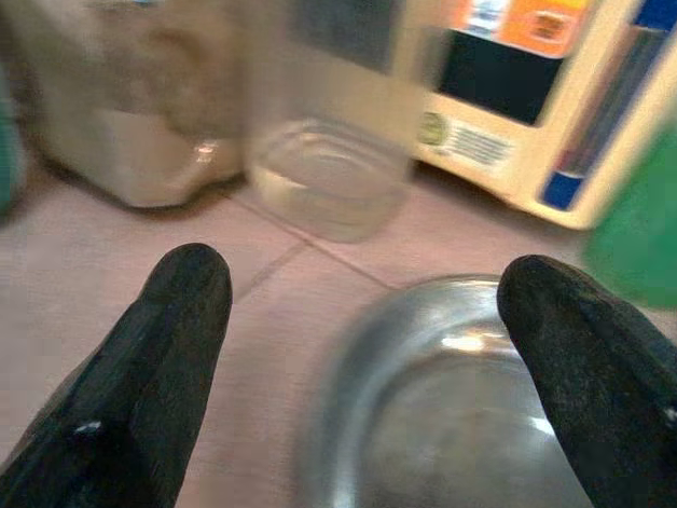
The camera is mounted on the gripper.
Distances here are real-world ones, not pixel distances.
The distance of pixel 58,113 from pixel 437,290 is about 193 mm.
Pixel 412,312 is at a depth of 192 mm.
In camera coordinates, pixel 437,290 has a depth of 197 mm.
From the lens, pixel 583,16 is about 182 mm away.
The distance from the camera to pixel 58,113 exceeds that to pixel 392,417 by 38 mm.
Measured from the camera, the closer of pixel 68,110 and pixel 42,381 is pixel 42,381.
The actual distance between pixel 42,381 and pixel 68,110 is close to 120 mm.
